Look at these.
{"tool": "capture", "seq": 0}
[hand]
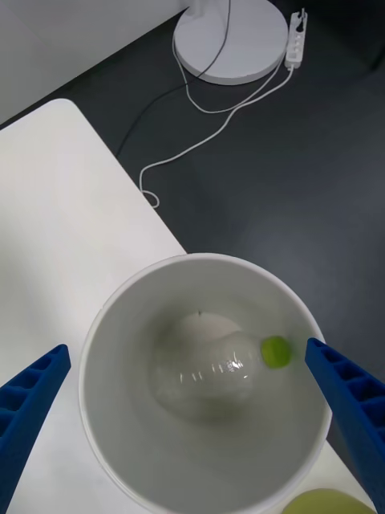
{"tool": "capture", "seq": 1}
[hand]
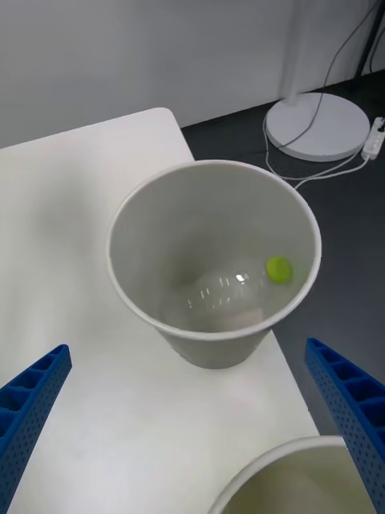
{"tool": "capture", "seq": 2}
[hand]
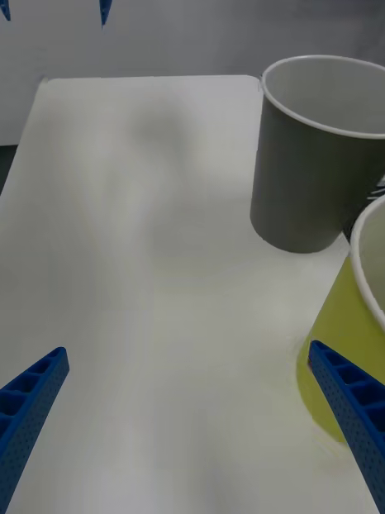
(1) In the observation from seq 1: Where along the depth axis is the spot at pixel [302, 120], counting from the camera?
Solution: roughly 185.1 centimetres
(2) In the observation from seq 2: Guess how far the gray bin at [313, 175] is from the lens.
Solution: roughly 40.4 centimetres
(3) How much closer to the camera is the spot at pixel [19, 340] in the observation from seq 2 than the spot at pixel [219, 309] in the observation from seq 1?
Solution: 8.7 centimetres
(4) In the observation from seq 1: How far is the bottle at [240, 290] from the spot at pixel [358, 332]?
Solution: roughly 91.6 centimetres
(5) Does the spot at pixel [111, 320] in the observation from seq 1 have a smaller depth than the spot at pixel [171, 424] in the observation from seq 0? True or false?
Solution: false
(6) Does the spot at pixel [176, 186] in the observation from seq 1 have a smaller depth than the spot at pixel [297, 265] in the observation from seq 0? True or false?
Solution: true
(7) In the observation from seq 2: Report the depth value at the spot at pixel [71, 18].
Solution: roughly 147.6 centimetres
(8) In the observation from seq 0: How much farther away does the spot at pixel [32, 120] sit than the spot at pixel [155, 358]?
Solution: roughly 18.6 centimetres
